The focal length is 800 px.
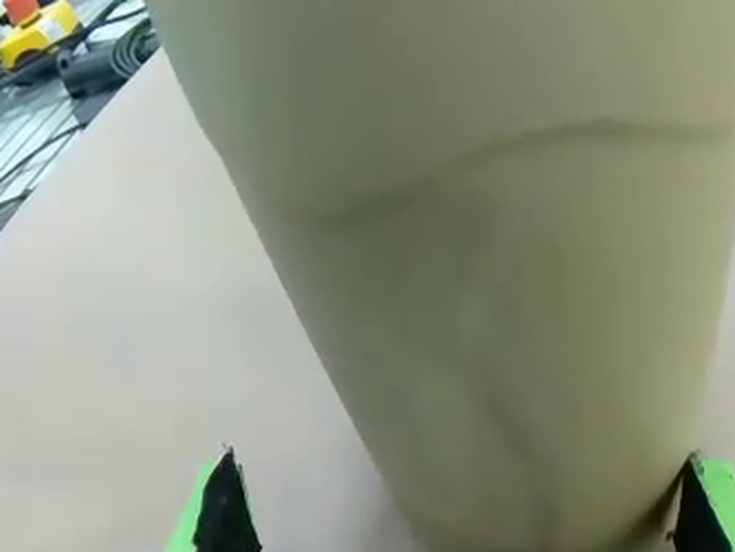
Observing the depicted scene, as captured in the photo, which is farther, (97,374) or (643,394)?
(97,374)

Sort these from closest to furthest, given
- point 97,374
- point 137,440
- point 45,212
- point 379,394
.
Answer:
1. point 379,394
2. point 137,440
3. point 97,374
4. point 45,212

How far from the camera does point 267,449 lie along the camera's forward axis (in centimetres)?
19.9

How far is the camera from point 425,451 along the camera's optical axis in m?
0.120

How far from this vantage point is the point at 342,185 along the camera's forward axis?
8.5 centimetres

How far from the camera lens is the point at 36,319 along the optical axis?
0.264m

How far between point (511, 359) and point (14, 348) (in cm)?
21.0

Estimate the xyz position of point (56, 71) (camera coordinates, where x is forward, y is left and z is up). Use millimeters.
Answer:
(816, 347, 219)

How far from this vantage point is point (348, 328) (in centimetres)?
10.5

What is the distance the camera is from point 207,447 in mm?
204

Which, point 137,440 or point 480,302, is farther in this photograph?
point 137,440

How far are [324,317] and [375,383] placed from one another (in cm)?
1.3

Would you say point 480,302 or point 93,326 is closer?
point 480,302

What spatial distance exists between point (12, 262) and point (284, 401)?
153 mm

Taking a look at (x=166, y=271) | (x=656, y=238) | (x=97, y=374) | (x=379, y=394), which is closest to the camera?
(x=656, y=238)

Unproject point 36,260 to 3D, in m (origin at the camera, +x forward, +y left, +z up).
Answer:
(0.294, 0.129, 0.005)

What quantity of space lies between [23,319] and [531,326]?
0.223 m

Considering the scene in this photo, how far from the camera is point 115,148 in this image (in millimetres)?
347

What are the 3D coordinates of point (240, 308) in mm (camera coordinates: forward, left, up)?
(242, 39, -10)

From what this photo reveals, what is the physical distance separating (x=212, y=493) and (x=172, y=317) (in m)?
0.125

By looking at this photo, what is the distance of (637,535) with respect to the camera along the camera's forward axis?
14.0 cm

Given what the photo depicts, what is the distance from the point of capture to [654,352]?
0.103 m

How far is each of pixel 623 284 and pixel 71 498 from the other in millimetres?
166
